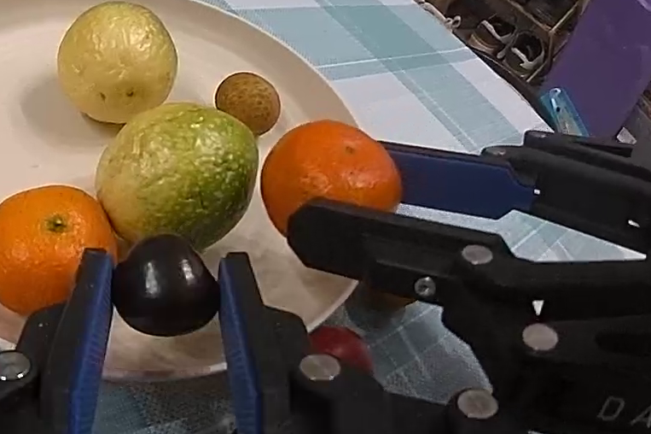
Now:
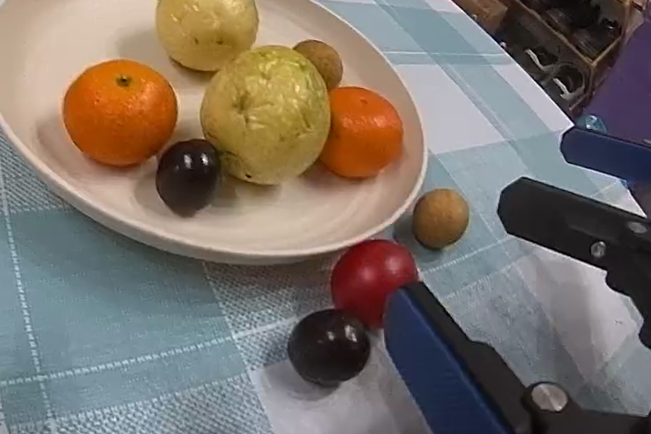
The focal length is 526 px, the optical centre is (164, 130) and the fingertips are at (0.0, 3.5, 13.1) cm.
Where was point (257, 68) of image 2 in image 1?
[160, 136]
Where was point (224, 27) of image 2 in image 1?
[133, 77]
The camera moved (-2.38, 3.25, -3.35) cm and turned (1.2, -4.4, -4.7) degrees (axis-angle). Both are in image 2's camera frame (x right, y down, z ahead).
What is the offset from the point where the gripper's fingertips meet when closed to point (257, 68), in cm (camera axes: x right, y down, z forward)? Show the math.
In image 1: (160, 136)
Lens distortion: small
Corrected for the turn = (160, 136) rotated by (-1.2, 4.4, 4.7) degrees = (199, 148)
Parallax in y = 148 − 68 = 80 px
Pixels from centre = 148 − 130 = 18 px
Depth = (focal length × move down − pixels from centre × move ahead) / parallax = (526 × 3.25 − 18 × (-3.35)) / 80 = (1709.5 − (-60.3)) / 80 = 1769.8 / 80 = 22.1 cm
Right of the camera = (x − centre x) × depth / focal length = (257 − 164) × 22.1 / 526 = 3.9 cm
Down from the camera = (y − centre y) × depth / focal length = (68 − 130) × 22.1 / 526 = -2.6 cm
Offset = (right, down, depth) − fingertips = (3.9, -2.6, 22.1) − (0.0, 3.5, 13.1) = (3.9, -6.1, 9.0) cm
Between the fingers? no
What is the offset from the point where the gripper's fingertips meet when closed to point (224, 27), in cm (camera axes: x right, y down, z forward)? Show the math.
In image 1: (133, 77)
Lens distortion: small
Corrected for the turn = (133, 77) rotated by (-1.2, 4.4, 4.7) degrees = (177, 87)
Parallax in y = 87 − 27 = 60 px
Pixels from centre = 87 − 130 = -43 px
Depth = (focal length × move down − pixels from centre × move ahead) / parallax = (526 × 3.25 − (-43) × (-3.35)) / 60 = (1709.5 − 144.05) / 60 = 1565.45 / 60 = 26.1 cm
Right of the camera = (x − centre x) × depth / focal length = (224 − 164) × 26.1 / 526 = 3.0 cm
Down from the camera = (y − centre y) × depth / focal length = (27 − 130) × 26.1 / 526 = -5.1 cm
Offset = (right, down, depth) − fingertips = (3.0, -5.1, 26.1) − (0.0, 3.5, 13.1) = (3.0, -8.6, 13.0) cm
Between the fingers? no
